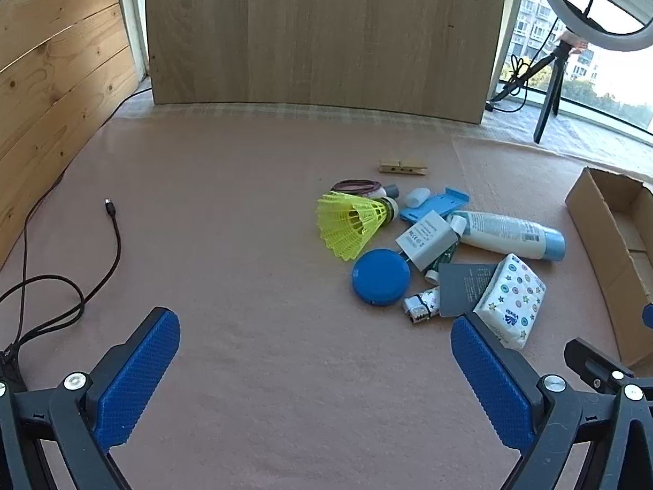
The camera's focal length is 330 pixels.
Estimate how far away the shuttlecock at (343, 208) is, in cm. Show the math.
Real size: about 5.6 cm
Edge pixels: (327, 193), (372, 235)
Size in the image = sqrt((372 - 327)^2 + (235 - 193)^2) = 62 px
Depth = focal length * real size / size in the image = 330 * 5.6 / 62 = 29.8 cm
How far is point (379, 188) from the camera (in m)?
0.34
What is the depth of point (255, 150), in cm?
40.6
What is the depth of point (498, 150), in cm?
43.5
